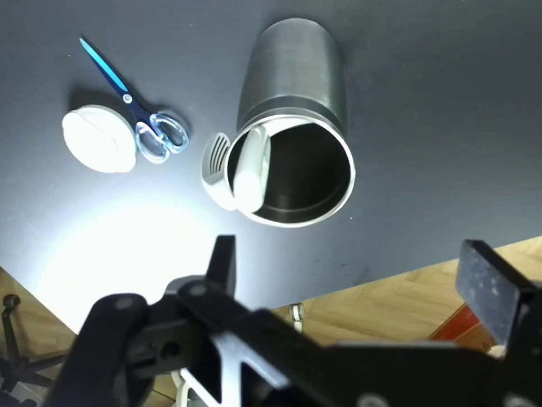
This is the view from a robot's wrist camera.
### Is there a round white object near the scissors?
Yes, a round white object lies beside the scissors.

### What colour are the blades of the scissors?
The blades of the scissors are blue.

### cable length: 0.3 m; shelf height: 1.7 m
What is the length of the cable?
The cable is 0.3 m long.

### Checking: how far is the spot seen at x=297, y=68 from my camera right now (cm)? Format: JSON
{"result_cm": 31.0}

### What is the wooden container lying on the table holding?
It's metallic-looking, not wooden.

### Distance, the surface at x=199, y=72 to the spot seen at x=297, y=68 (cm)? Format: JSON
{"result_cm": 19.5}

### The surface at x=187, y=64 is how far from the camera (cm)? Format: JSON
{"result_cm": 46.6}

### Which is the more faraway one, the surface at x=377, y=306 or the surface at x=84, y=133? Format: JSON
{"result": "surface at x=377, y=306"}

